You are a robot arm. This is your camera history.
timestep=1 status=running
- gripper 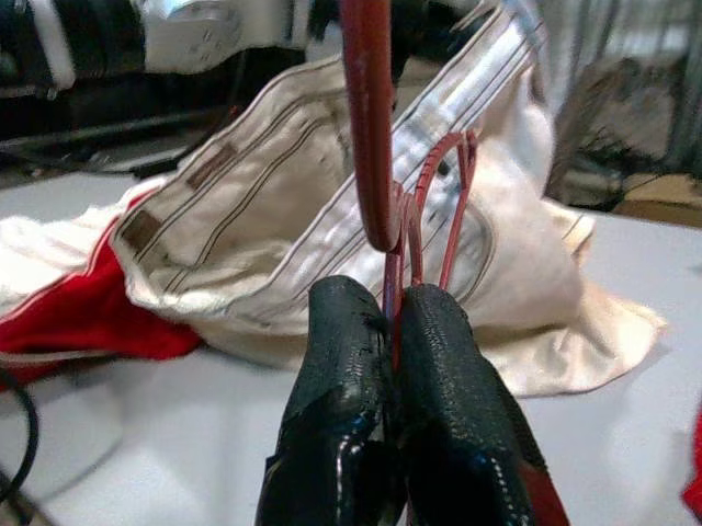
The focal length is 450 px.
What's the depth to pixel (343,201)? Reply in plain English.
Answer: 26.4 cm from the camera.
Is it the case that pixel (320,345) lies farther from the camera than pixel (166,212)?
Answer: No
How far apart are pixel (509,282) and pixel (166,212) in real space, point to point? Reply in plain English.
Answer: 25.7 cm
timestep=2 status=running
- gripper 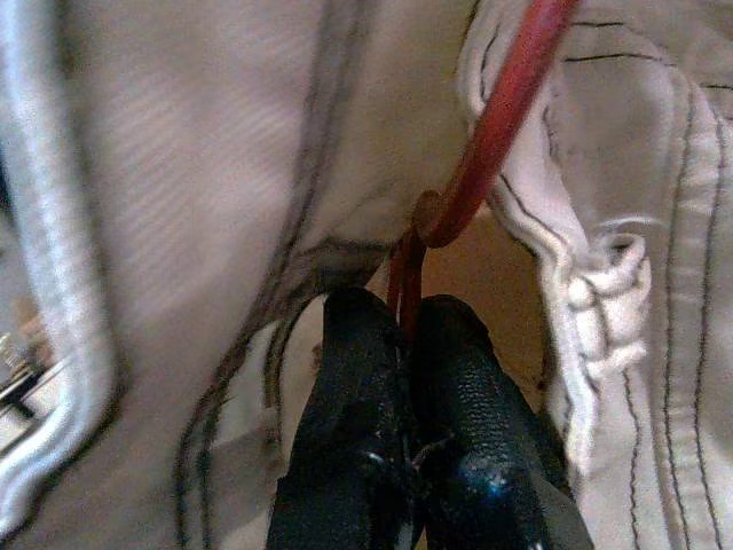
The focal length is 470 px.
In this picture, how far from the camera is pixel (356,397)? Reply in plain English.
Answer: Its depth is about 6.1 cm.
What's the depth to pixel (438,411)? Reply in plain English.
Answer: The camera is 6.5 cm from pixel (438,411).
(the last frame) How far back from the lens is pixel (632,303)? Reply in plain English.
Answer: The depth is 7.5 cm.
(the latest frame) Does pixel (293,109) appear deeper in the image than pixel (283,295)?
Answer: No
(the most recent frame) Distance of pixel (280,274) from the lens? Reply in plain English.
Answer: 7.8 cm, roughly.
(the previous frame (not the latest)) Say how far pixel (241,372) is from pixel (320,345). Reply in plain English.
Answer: That's roughly 30.5 cm.
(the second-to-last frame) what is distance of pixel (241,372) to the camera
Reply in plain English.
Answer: Depth: 35.5 cm.
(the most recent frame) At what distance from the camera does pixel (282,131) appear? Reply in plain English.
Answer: That's 6.4 cm.
